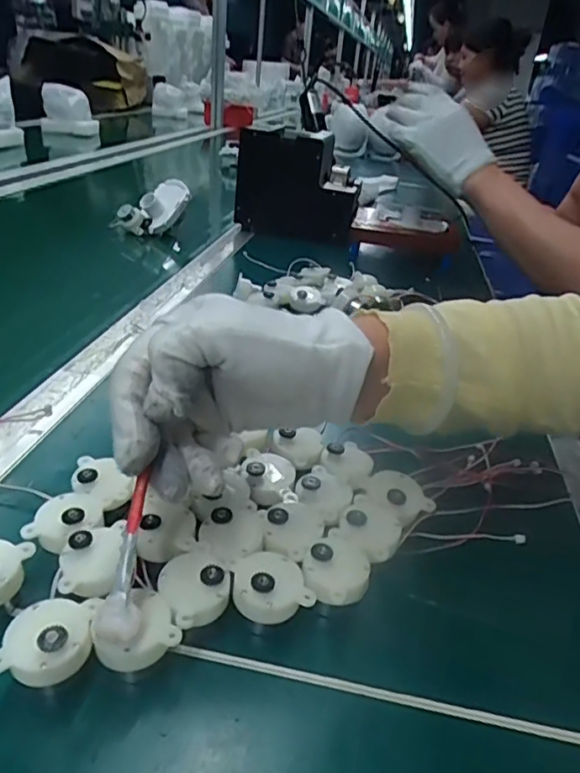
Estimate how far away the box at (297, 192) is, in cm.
86.8
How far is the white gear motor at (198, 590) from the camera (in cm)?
26.6
